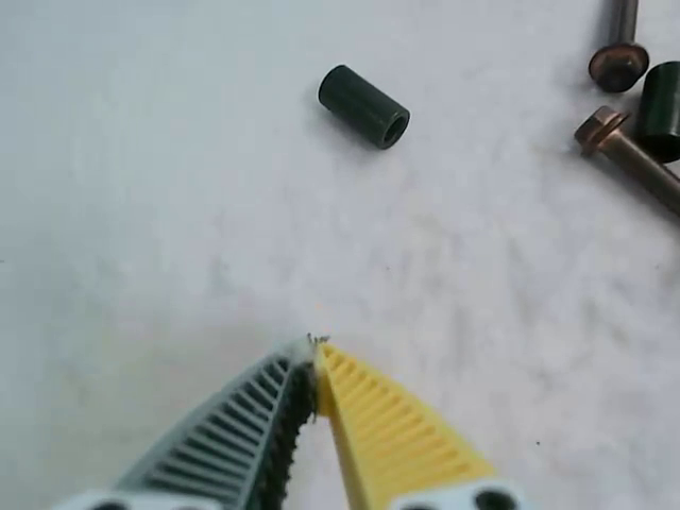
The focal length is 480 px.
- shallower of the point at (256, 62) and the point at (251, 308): The point at (251, 308)
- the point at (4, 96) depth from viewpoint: 0.228 m
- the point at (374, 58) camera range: 0.217 m
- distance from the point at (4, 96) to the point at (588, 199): 0.264 m
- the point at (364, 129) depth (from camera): 0.192 m
